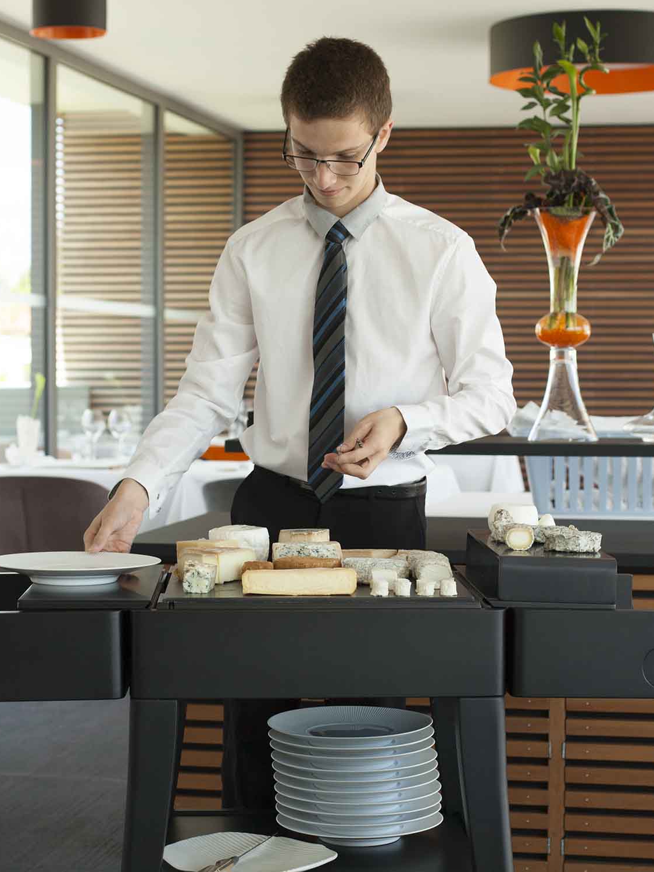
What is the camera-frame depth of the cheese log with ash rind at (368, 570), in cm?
159.4
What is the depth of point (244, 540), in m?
1.665
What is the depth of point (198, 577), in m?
1.478
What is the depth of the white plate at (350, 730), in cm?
176.9
